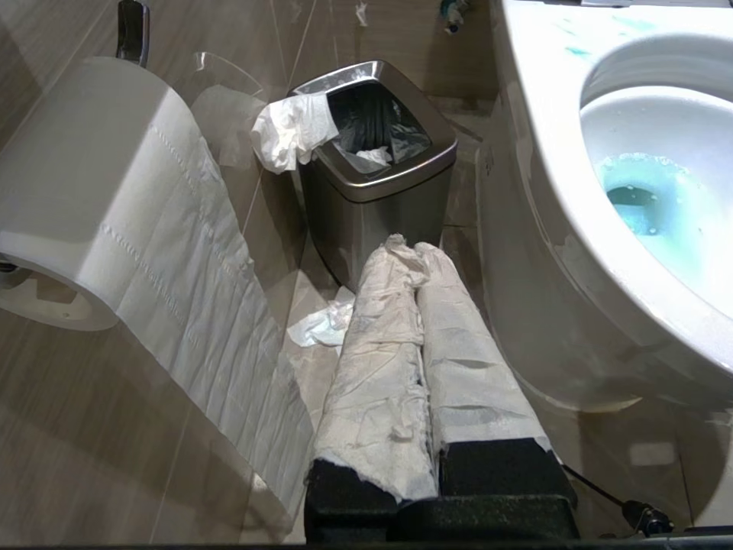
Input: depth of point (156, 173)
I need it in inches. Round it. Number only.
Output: 9
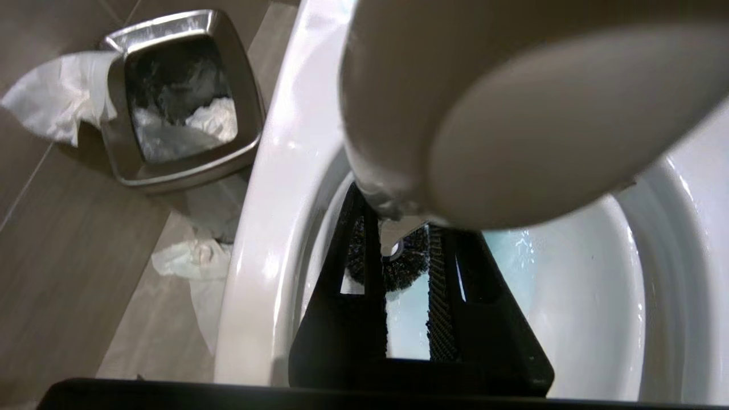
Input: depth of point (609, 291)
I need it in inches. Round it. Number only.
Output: 13
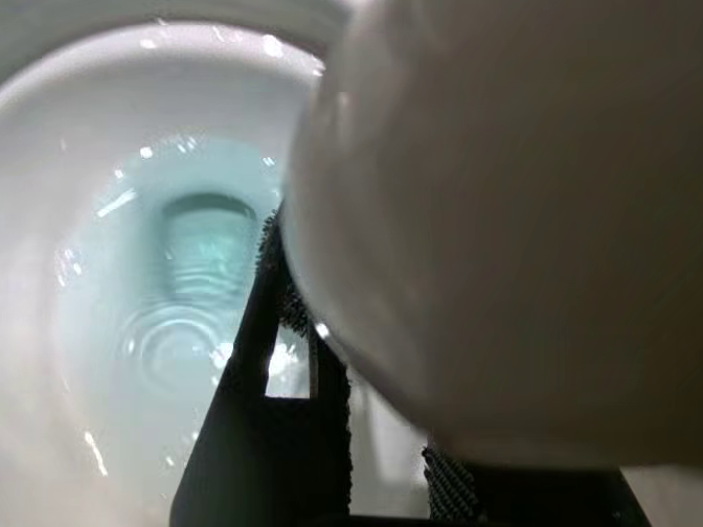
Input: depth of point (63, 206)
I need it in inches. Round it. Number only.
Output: 16
